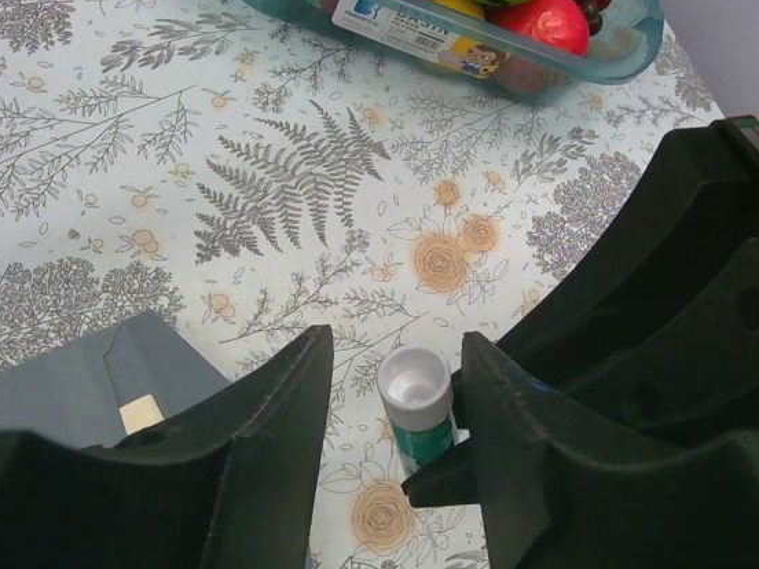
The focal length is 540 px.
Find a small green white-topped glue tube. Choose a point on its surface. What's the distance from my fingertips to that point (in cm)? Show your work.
Where the fingertips would meet: pixel (395, 342), depth ~ 14.9 cm
Small green white-topped glue tube: pixel (413, 374), depth ~ 14.2 cm
Forward = object depth - fingertip depth = 14.2 - 14.9 = -0.7 cm
Right of the fingertips ~ 0.5 cm
Down from the fingertips ~ 0.8 cm
Straight-line distance = sqrt(forward**2 + right**2 + down**2) = sqrt((-0.7)**2 + 0.5**2 + 0.8**2) = 1.2 cm
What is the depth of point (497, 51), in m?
0.379
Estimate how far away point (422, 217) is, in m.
0.394
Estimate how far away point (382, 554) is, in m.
0.321
